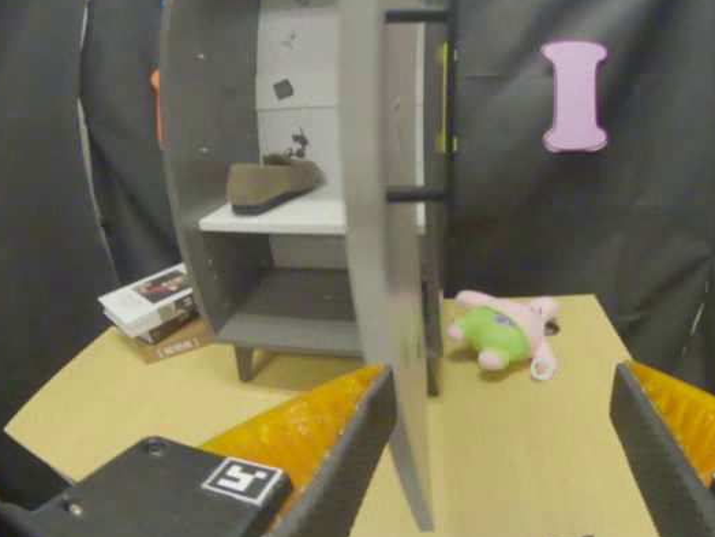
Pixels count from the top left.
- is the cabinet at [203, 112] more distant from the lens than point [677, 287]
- no
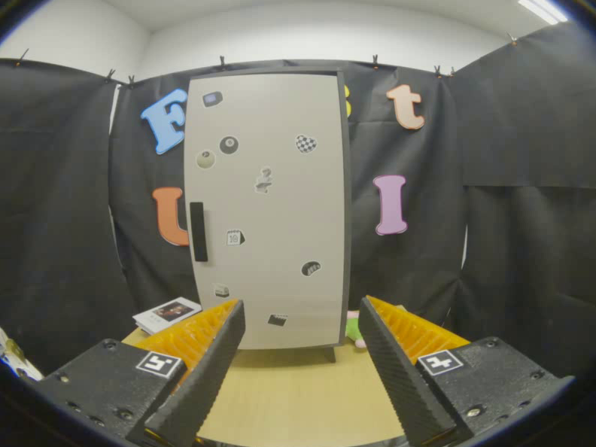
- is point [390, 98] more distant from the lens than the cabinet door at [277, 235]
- yes
